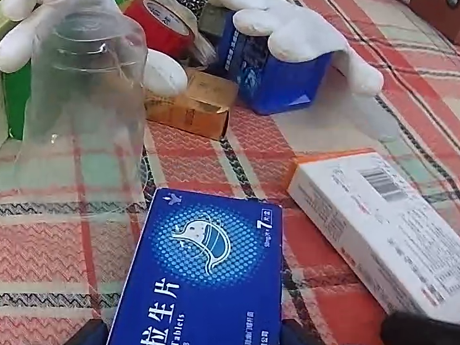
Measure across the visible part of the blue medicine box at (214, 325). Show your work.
True size ≈ 5.3 cm
Edge pixels: (116, 315), (279, 332)
Size in pixels = √((279 - 116)² + (332 - 315)²) = 164 px
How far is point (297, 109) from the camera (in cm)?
30.3
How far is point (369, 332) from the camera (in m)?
0.186
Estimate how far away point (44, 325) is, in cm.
16.2
